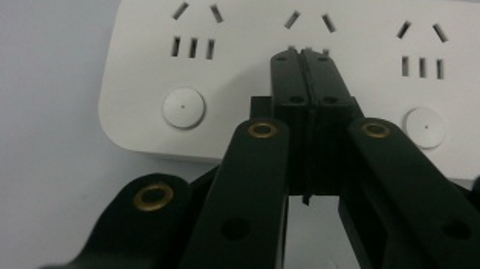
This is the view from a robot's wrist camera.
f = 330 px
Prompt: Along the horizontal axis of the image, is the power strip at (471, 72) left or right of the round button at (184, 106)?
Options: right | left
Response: right

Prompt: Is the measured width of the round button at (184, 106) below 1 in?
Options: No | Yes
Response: Yes

